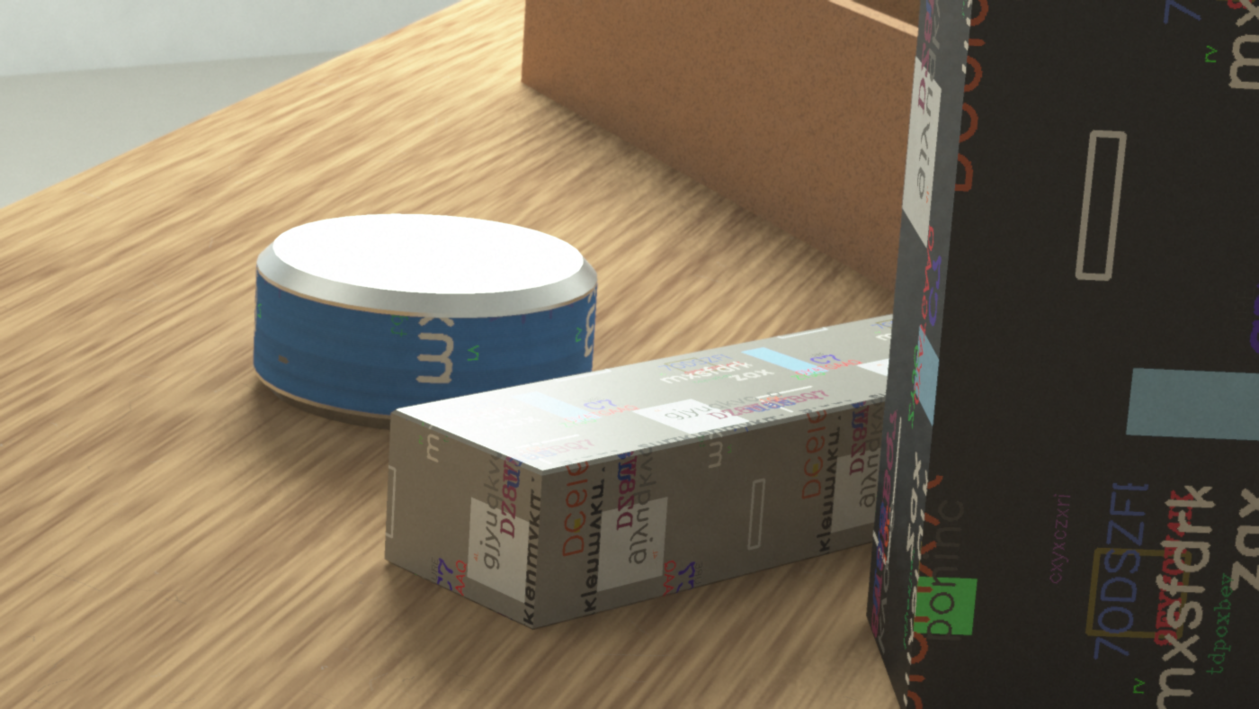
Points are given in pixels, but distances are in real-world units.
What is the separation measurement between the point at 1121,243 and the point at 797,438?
0.394 ft

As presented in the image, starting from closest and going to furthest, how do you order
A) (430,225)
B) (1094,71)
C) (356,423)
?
(1094,71)
(356,423)
(430,225)

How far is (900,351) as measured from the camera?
654 millimetres

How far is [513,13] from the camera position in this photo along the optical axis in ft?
4.408

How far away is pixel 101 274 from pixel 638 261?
0.521ft

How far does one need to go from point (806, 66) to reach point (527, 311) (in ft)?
0.763

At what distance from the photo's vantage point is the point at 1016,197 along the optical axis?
1.973 feet

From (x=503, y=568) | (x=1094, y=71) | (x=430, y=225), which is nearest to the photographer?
(x=1094, y=71)

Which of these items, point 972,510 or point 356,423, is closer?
point 972,510

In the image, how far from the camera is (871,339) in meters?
0.766

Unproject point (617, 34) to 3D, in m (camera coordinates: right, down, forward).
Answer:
(-0.004, -0.110, 1.122)

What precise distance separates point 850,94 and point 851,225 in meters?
0.039

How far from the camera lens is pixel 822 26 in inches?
38.54

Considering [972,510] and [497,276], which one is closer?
[972,510]

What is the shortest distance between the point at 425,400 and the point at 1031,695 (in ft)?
0.675

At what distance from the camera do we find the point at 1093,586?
0.624 m

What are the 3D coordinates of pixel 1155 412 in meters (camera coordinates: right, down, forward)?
(0.099, 0.011, 0.615)

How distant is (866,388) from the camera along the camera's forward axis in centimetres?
72.7

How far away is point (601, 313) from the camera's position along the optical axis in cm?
90.3

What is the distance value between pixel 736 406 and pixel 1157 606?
119 mm

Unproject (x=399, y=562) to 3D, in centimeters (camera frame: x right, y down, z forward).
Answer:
(-4.9, 4.4, 69.5)

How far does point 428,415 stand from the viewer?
687mm

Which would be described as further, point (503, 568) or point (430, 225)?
point (430, 225)
